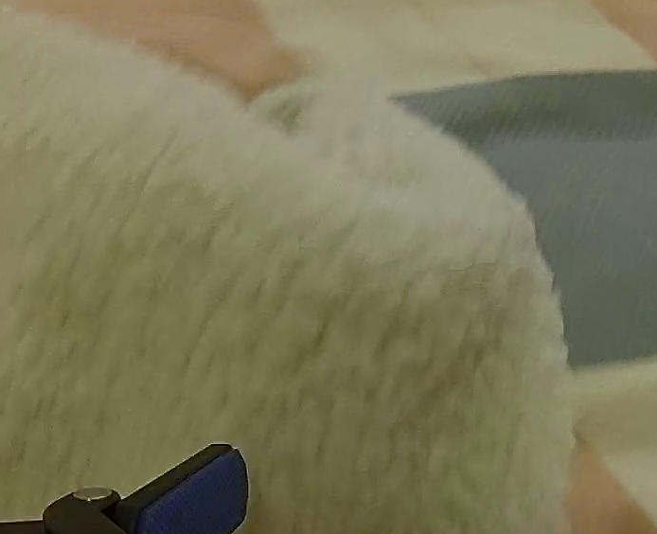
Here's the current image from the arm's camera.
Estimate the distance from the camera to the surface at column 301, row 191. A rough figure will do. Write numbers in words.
Sixteen centimetres
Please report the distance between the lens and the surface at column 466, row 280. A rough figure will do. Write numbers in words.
Sixteen centimetres
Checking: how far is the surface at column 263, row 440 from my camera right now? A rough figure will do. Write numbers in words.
Seventeen centimetres
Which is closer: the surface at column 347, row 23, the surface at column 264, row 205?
The surface at column 264, row 205
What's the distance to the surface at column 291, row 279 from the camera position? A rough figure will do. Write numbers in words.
Sixteen centimetres
